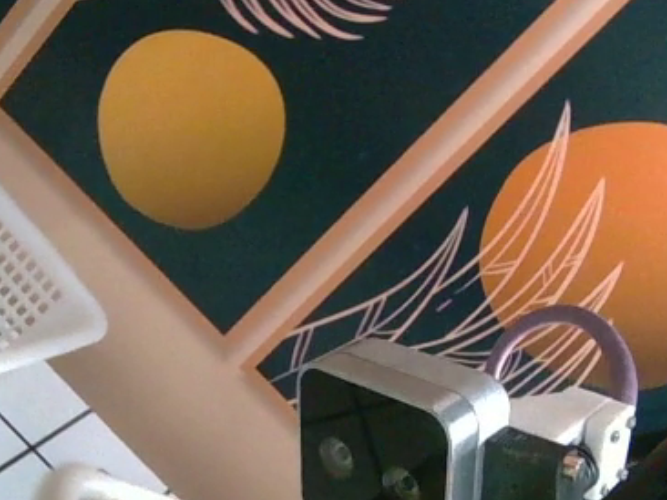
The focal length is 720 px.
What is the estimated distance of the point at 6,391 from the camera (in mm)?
567

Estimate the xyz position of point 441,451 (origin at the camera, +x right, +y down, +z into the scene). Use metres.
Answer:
(0.021, 0.039, 0.136)

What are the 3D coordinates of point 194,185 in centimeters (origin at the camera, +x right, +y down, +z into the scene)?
(-12.8, -5.8, 67.2)

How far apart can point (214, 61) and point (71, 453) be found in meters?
0.357

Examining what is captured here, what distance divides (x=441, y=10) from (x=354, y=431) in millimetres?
531

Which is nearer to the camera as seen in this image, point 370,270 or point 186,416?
point 370,270

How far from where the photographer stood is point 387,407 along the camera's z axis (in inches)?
5.64

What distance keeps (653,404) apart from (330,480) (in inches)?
21.59

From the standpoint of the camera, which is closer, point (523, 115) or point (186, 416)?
point (523, 115)

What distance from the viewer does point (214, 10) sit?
0.652m

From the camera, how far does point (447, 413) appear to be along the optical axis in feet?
0.448

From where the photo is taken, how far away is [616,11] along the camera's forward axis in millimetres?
592

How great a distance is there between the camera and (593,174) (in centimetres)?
60.9

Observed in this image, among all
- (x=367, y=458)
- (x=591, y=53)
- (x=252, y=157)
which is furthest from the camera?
(x=252, y=157)

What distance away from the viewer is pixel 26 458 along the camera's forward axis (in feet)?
1.733

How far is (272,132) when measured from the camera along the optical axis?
65.4 centimetres

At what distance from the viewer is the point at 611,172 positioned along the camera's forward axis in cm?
60.6

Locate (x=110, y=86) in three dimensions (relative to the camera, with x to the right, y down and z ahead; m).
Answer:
(-0.204, -0.148, 0.676)

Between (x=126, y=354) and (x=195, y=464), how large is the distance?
127 mm

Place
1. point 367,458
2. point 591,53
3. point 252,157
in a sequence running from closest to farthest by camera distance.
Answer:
point 367,458, point 591,53, point 252,157

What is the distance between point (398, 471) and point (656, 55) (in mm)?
549

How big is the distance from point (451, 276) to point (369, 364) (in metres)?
0.494
